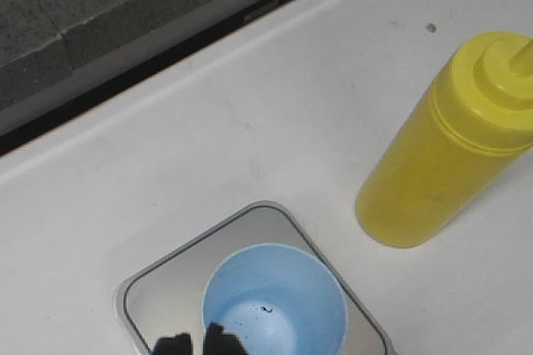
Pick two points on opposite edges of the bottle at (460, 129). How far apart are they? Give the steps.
Real span ≈ 5.7 cm
Edge pixels: (423, 96), (504, 168)
Apparent span = sqrt((504 - 423)^2 + (168 - 96)^2) = 108 px
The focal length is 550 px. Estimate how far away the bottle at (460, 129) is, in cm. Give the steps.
Distance from the camera = focal length * real span / apparent span = 550 * 5.7 / 108 = 29.0 cm
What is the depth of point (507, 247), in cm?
42.2
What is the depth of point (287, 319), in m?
0.35
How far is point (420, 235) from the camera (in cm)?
39.1
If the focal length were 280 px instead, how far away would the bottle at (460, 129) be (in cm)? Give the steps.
Distance from the camera = focal length * real span / apparent span = 280 * 5.7 / 108 = 14.8 cm
